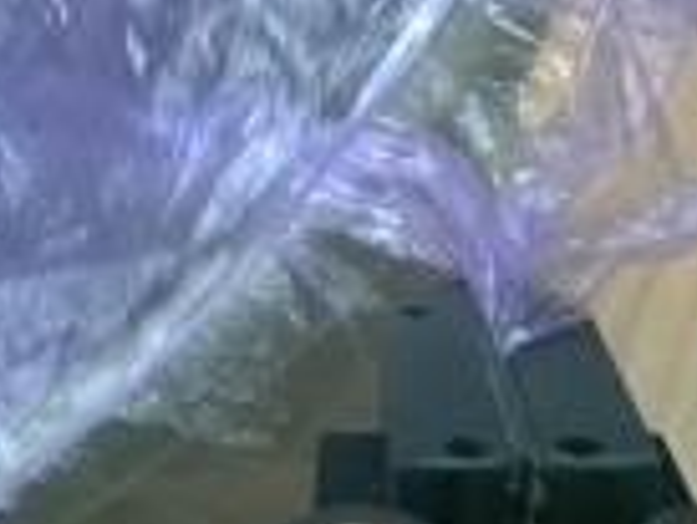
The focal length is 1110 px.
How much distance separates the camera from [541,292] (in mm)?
113

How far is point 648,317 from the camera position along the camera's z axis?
0.36m

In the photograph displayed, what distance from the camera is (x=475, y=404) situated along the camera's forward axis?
3.65 inches

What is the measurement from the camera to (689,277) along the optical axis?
366mm

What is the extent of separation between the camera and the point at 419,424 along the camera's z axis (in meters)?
0.09

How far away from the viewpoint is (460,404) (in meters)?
0.09
